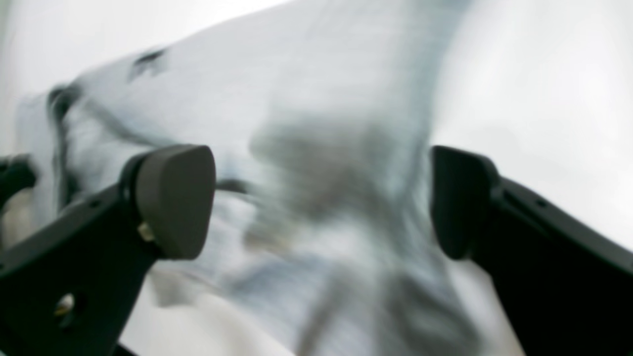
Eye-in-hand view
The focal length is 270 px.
Query: Checking: how far is the spot at pixel (364, 21) from my camera right now (millimetres)? Number only.
Result: 131
Query: Estimate how far from the lens the spot at pixel (340, 14) is. (in millimetres) Number only.
Result: 137
Query: How much is the distance from the spot at pixel (469, 116) to the spot at pixel (364, 21) (millimetres)? Number only.
Result: 67
Query: What is the depth value of the spot at pixel (514, 170) (millimetres)? Number only.
Result: 109
Query: How much distance separates the camera from the spot at pixel (469, 116) (millimetres)? Number only.
Result: 114
Query: What is the direct line distance between the spot at pixel (571, 19) and the spot at pixel (514, 170) (millimetres)? Number only.
Result: 55
Query: Report the depth value at the spot at pixel (432, 270). (in millimetres) Number only.
Result: 135
